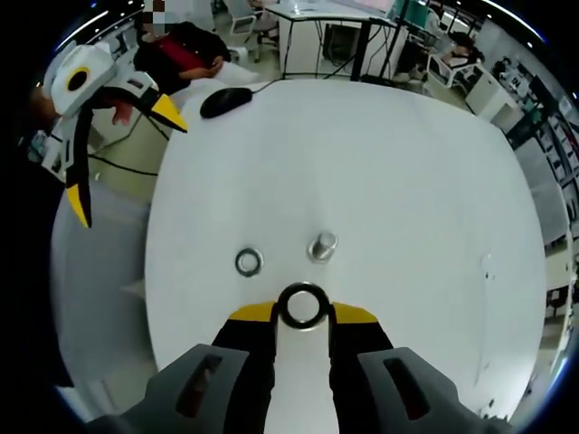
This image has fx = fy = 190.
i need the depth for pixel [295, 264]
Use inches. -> 9
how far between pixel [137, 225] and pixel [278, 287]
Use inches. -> 10
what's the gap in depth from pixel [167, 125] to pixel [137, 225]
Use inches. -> 4
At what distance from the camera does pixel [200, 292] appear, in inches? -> 8
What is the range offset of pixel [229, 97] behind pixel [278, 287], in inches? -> 3
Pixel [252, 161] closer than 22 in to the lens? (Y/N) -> Y.
